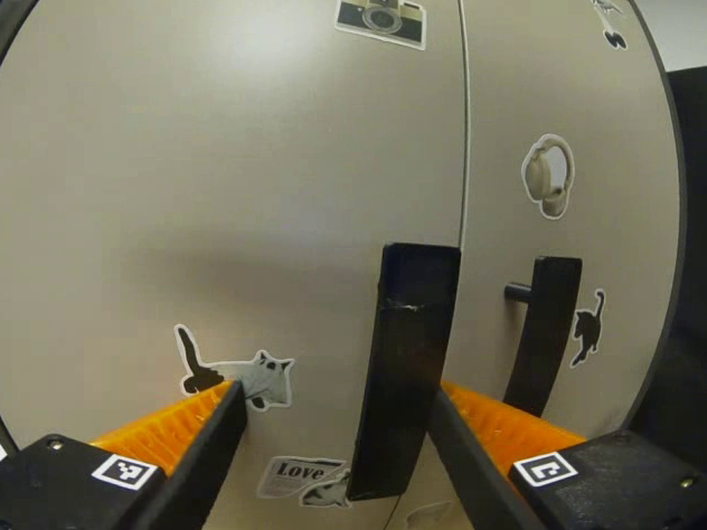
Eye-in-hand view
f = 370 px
> Estimate how far from the lens pixel (121,53) is.
112mm
> Find the distance between pixel (331,85) and the camera.
140mm
> Depth estimate for pixel (328,9), please.
134mm
> In this picture, how far from the camera is pixel (81,228)?
120mm
> What's the distance from my viewpoint to pixel (413,290)?
124mm
> If you stretched a string from pixel (328,9) straight to pixel (333,51), how long would it be?
32mm
> Is pixel (333,51) less than 77mm away from where the picture was taken? Reply YES or NO.
NO
